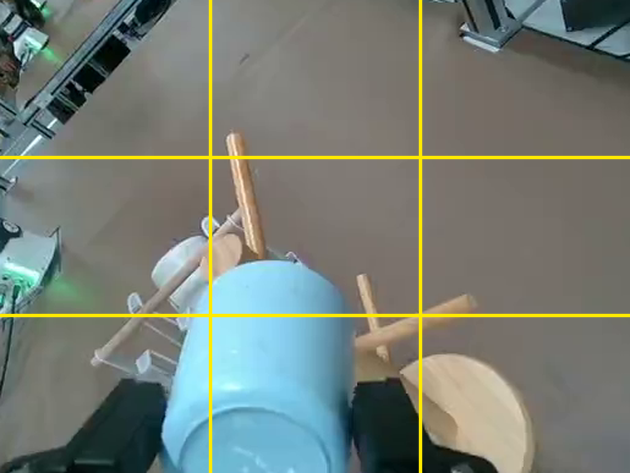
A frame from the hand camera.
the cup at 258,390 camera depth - 11.4 cm
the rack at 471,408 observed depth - 44.4 cm
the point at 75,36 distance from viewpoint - 229.7 cm
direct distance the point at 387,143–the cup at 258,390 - 62.1 cm
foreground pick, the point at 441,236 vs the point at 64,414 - the point at 441,236
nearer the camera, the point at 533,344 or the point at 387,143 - the point at 533,344
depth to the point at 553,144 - 55.0 cm
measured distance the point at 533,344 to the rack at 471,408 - 8.6 cm
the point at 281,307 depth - 13.9 cm
